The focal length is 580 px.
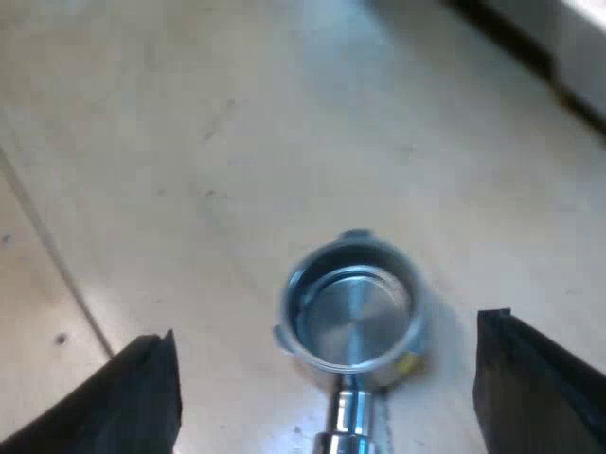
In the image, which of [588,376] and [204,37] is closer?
[588,376]

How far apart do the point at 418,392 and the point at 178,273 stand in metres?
0.129

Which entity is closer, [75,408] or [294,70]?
[75,408]

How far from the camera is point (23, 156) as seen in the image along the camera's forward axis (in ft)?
1.099

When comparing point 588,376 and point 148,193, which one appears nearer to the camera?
point 588,376

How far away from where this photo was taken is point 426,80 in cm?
32.4

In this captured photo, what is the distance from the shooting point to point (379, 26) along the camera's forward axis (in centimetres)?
34.5

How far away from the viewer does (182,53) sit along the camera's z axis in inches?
13.97

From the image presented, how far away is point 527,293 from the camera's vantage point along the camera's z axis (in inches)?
10.55

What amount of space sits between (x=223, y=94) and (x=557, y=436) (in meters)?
0.292

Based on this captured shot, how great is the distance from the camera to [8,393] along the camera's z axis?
274 millimetres

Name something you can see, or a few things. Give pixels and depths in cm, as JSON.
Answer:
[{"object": "metal holder", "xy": [352, 307], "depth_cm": 26.2}]

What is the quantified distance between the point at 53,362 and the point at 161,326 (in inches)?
2.10

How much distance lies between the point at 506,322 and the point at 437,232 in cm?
18.5

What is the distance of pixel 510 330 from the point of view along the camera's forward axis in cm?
10.0

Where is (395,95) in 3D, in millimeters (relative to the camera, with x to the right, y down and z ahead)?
(47, -80, 323)

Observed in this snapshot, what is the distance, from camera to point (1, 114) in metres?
0.350

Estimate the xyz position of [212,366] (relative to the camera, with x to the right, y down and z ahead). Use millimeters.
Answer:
(-46, 60, 269)
